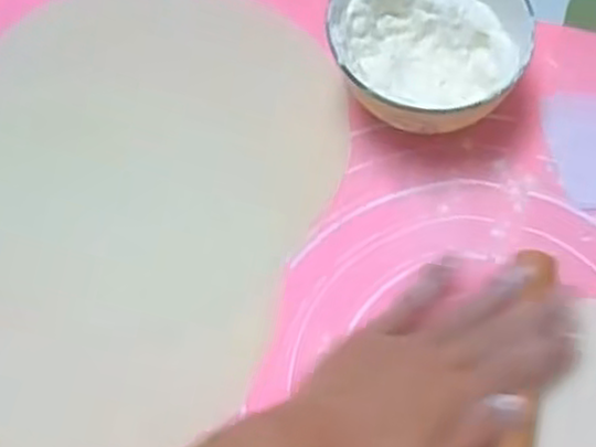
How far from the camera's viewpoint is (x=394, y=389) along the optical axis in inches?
15.10

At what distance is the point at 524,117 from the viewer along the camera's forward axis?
1.659ft

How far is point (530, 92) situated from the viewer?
20.22 inches

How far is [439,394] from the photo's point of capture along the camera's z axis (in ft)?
1.26

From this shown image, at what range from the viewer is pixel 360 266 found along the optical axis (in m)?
0.47

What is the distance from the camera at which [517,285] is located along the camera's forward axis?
1.387ft
